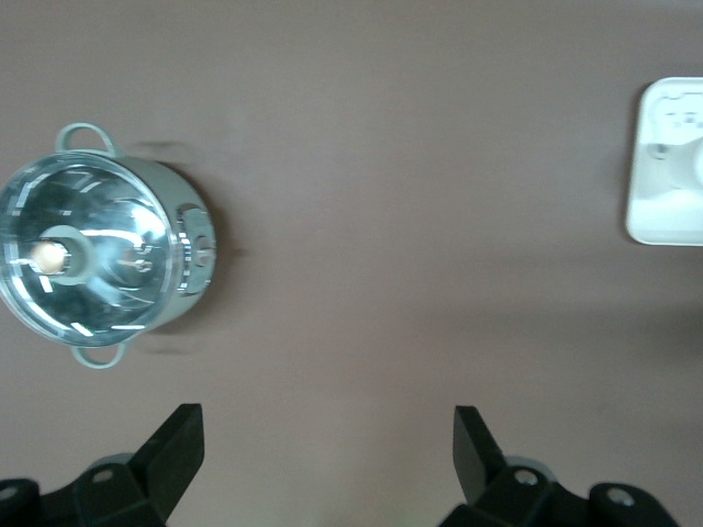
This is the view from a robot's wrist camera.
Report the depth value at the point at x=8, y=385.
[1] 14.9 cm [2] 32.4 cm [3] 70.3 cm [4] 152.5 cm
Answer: 3
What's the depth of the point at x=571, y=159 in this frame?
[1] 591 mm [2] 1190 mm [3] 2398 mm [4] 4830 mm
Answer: 1
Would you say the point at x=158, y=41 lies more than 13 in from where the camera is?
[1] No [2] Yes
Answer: 2
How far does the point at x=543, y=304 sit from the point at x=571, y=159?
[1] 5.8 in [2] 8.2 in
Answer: 2
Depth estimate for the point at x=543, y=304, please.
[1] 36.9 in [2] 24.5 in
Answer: 2
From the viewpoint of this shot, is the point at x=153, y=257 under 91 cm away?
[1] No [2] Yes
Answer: 2
